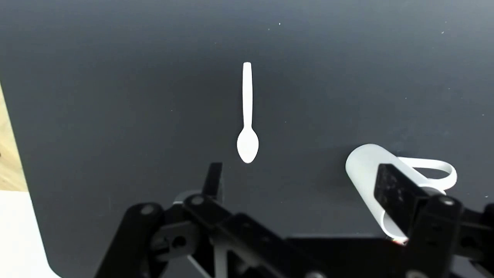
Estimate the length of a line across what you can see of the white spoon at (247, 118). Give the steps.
True size ≈ 15.3 cm
Edge pixels: (247, 62), (247, 163)
Size in the image = 163 - 62 = 101 px
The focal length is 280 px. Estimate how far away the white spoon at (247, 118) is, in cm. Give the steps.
Distance = focal length · true size / size in the image = 280 · 15.3 / 101 = 42.4 cm
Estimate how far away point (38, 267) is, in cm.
53.5
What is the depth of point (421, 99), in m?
0.420
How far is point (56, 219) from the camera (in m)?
0.461
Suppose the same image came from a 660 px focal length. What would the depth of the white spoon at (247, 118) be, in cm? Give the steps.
Distance = focal length · true size / size in the image = 660 · 15.3 / 101 = 100.0 cm
